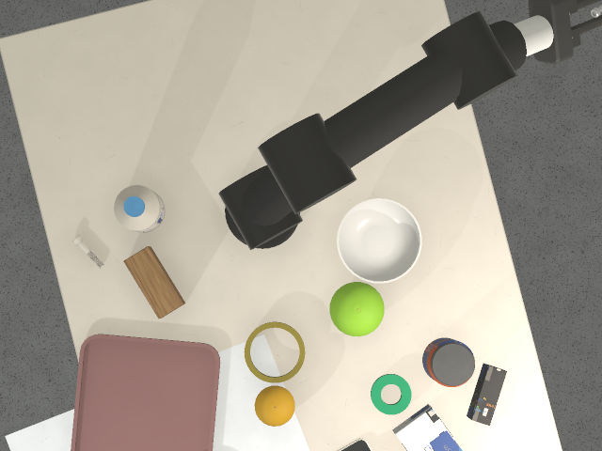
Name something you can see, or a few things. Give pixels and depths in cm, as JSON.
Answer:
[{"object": "block", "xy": [154, 282], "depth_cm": 242.3}]

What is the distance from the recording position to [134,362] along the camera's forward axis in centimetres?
247.0

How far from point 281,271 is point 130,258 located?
0.235 m

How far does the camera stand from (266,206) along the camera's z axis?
7.091 feet

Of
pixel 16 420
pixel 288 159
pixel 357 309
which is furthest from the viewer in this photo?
pixel 16 420

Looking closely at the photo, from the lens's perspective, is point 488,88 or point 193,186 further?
point 193,186

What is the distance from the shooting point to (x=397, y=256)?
247.3cm

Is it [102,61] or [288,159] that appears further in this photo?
[102,61]

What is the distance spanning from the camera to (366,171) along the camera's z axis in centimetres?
248.5

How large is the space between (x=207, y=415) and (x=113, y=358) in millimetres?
169

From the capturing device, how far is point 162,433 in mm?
2466

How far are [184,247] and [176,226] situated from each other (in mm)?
34

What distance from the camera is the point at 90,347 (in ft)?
8.106

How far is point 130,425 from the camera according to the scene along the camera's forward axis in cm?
246.6

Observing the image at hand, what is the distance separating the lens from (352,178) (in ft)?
6.469

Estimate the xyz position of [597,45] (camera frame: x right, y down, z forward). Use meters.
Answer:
(0.590, -0.358, 3.204)

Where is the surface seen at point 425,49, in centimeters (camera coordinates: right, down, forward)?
(15.8, -22.4, 204.6)

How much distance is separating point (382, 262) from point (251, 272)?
0.202 meters
